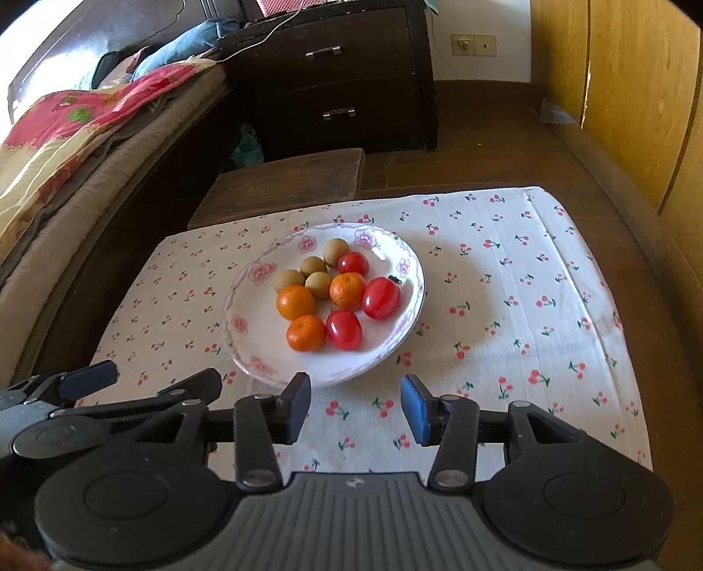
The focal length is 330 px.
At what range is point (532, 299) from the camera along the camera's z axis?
0.865ft

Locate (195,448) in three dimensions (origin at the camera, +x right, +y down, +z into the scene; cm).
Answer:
(-3.6, 3.3, 6.3)

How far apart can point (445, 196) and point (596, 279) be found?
7.82 inches

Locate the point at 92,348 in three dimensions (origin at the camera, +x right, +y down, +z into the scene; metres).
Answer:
(-0.369, 0.061, 0.349)

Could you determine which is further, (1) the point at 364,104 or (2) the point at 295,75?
(1) the point at 364,104

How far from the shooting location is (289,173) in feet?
1.591

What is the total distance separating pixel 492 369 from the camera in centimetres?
23.7

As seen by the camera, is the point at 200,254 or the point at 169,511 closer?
the point at 169,511

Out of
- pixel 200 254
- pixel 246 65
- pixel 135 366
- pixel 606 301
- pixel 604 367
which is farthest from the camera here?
pixel 246 65

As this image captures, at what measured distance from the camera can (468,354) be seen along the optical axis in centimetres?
24.9

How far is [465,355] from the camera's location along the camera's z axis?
24.8 centimetres

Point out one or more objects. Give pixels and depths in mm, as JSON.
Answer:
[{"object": "low table", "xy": [571, 308], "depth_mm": 246}, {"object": "plate", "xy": [264, 364], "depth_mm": 260}]

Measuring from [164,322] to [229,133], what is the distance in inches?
25.06

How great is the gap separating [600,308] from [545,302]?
2.27 inches

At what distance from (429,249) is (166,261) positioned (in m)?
0.365

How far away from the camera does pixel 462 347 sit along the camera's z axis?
0.834 feet

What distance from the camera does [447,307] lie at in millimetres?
282

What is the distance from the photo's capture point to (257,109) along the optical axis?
80.1cm
